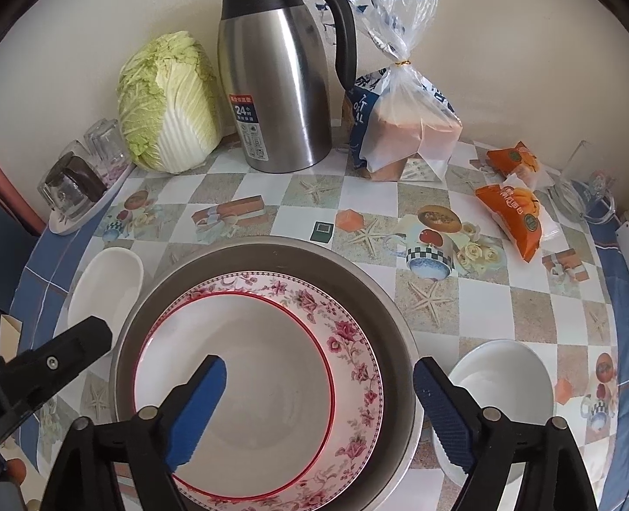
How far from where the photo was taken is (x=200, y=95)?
27.1 cm

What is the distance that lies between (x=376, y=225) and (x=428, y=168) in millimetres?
97

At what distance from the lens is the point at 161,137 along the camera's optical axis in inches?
10.91

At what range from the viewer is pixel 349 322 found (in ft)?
0.565

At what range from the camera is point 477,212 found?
11.06 inches

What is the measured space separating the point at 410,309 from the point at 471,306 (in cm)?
6.5

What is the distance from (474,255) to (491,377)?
0.134 metres

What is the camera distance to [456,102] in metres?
0.323

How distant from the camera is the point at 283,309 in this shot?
0.633 feet

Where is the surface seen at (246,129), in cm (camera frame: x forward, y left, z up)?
(28.9, 8.2, 15.4)

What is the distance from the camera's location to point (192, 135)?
29.8cm

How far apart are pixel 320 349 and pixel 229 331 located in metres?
0.076

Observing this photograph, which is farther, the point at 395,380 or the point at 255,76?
the point at 255,76

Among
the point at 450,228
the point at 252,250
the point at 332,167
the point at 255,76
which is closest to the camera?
the point at 252,250

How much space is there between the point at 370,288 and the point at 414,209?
0.149m

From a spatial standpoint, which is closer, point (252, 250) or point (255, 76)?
point (252, 250)

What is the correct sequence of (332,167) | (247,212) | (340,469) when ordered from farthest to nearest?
(332,167), (247,212), (340,469)

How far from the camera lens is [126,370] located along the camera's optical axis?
15.5cm

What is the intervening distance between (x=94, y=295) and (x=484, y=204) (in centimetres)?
46.4

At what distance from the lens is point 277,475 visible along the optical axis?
136 millimetres

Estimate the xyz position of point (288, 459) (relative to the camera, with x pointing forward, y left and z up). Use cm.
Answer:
(14.6, 1.9, -14.1)

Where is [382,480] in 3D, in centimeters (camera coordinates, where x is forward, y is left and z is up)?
(11.4, -4.1, -13.4)

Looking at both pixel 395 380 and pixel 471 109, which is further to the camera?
pixel 471 109
